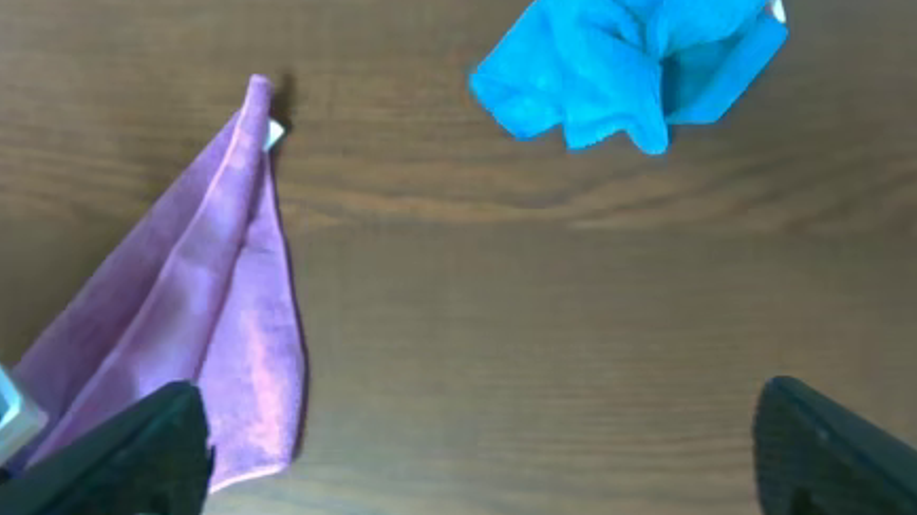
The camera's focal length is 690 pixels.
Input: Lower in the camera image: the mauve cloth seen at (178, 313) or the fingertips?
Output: the fingertips
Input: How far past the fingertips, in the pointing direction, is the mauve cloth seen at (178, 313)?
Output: 0.298 meters
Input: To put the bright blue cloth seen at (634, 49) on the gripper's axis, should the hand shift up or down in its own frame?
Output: down
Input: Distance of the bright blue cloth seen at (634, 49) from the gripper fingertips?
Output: 0.375 meters
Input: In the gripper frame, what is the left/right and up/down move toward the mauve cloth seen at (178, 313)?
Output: left 0.194 meters; down 0.194 meters
